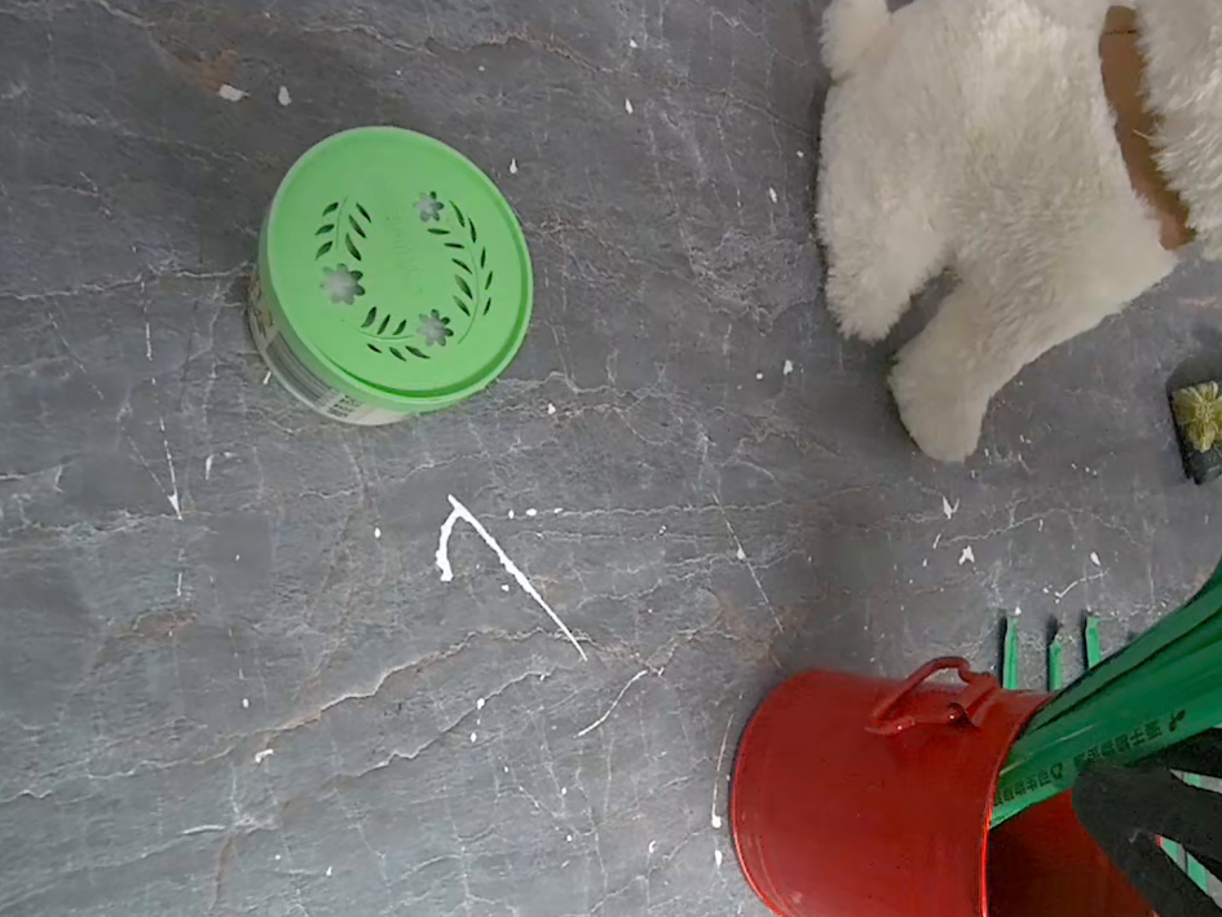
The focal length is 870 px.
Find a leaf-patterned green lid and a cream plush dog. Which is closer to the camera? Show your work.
Leaf-patterned green lid: pixel (392, 259), depth: about 22.0 cm
Cream plush dog: pixel (998, 162), depth: about 31.9 cm
Depths: 22.0 < 31.9
Closer to the camera: leaf-patterned green lid
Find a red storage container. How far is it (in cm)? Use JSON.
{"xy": [852, 816], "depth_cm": 27.4}
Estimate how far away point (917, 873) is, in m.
0.249
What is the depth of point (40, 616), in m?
0.213
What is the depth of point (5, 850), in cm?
20.5
